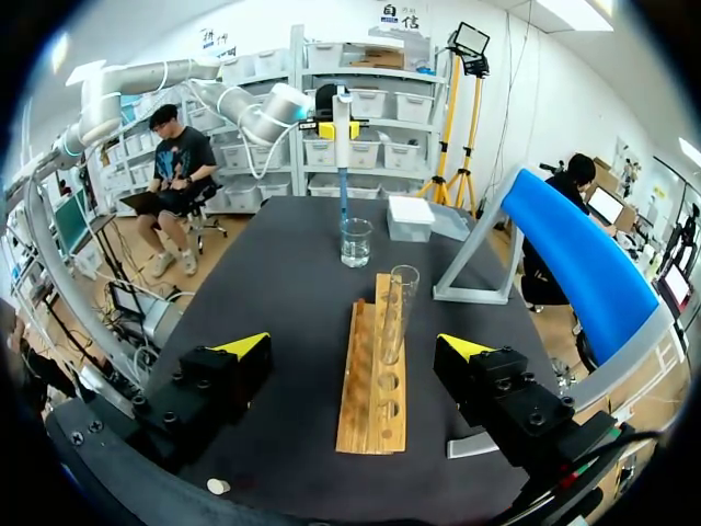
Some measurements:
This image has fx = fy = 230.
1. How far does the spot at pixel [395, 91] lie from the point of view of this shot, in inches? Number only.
66.9
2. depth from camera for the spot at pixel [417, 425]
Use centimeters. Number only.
22.9
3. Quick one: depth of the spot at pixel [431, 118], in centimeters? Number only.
162.3
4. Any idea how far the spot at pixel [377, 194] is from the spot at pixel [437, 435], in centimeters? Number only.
200.3
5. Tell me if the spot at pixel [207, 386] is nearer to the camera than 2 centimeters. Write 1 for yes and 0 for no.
0
